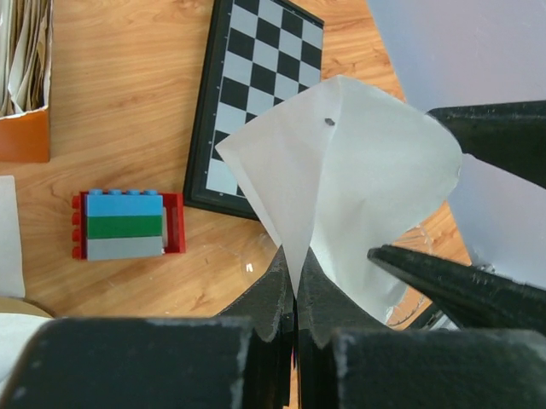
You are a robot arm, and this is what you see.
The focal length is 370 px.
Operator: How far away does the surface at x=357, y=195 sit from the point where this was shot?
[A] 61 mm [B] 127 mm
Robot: B
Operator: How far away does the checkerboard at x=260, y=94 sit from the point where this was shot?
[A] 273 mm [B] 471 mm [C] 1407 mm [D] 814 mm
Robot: B
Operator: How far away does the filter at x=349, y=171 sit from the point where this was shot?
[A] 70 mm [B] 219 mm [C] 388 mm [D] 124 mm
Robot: D
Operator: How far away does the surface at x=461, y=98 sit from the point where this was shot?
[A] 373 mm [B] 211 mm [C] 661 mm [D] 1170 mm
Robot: C
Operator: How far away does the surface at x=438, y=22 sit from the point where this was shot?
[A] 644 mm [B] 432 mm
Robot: A
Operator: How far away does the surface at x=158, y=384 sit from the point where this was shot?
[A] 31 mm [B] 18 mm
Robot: A
